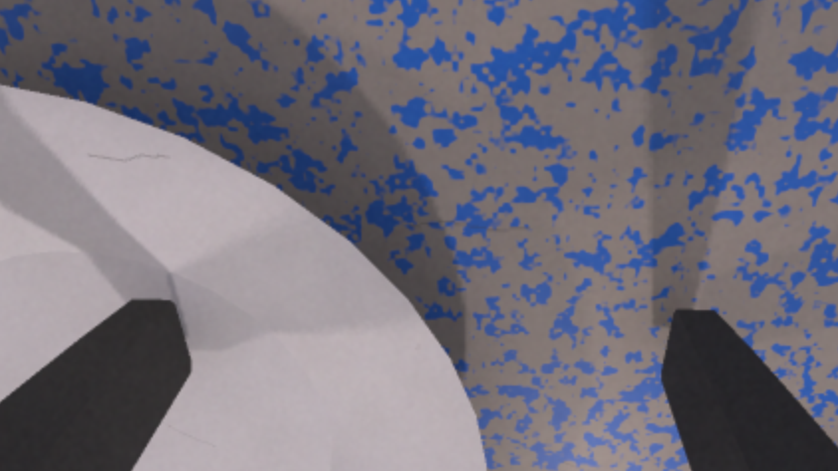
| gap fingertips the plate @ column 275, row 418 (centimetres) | 3.7 |
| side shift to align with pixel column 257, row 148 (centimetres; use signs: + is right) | -2.5 |
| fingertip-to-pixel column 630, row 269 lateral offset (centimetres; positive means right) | +3.5 |
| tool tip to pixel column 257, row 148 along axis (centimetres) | 0.7 |
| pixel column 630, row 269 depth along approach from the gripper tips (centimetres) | 0.5 |
